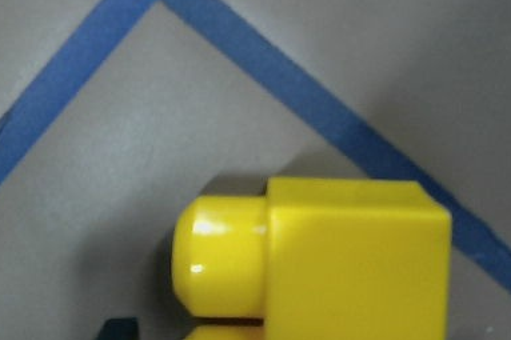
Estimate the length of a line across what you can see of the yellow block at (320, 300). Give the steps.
True size ≈ 5.8 cm
Endpoints: (179, 300), (447, 300)
Apparent size = 447 − 179 = 268 px
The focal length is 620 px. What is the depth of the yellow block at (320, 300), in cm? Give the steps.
Depth = focal length × true size ÷ apparent size = 620 × 5.8 ÷ 268 = 13.4 cm
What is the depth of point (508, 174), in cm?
16.3
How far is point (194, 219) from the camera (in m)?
0.136
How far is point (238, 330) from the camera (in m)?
0.144
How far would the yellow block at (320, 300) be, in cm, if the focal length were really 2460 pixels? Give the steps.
Depth = focal length × true size ÷ apparent size = 2460 × 5.8 ÷ 268 = 53.2 cm
